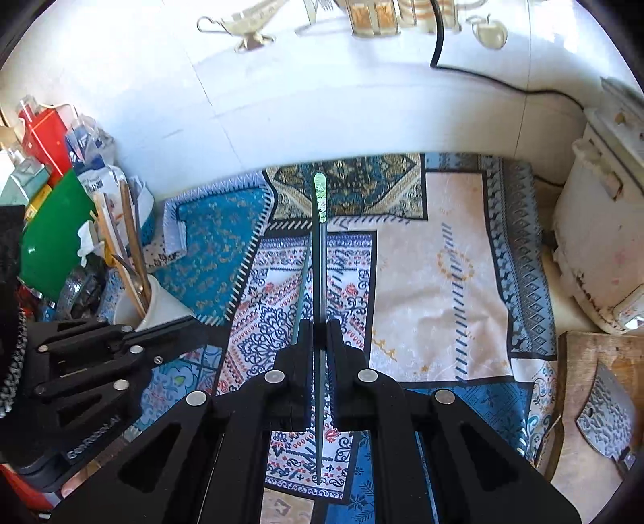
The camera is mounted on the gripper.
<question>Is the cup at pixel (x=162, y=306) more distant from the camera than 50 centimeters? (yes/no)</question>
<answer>No</answer>
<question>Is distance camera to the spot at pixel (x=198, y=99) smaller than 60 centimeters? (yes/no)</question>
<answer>Yes</answer>
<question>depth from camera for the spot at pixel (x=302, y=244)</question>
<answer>34.6 centimeters</answer>
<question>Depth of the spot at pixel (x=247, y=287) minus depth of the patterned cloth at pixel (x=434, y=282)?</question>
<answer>6.3 centimeters</answer>
